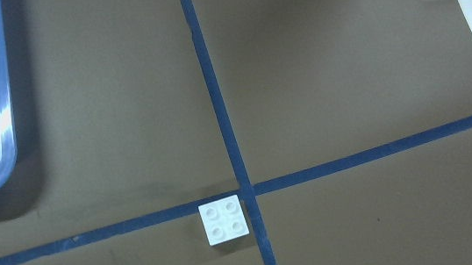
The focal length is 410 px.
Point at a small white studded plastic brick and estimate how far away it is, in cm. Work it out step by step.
Pixel: (223, 218)
Endpoints: (217, 201), (229, 239)
Apparent span = sqrt((229 - 217)^2 + (239 - 201)^2) = 40 px
True span: about 3.1 cm
Distance = focal length * true span / apparent span = 410 * 3.1 / 40 = 31.8 cm
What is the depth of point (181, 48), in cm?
36.1
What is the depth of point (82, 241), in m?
0.329
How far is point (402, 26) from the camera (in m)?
0.365
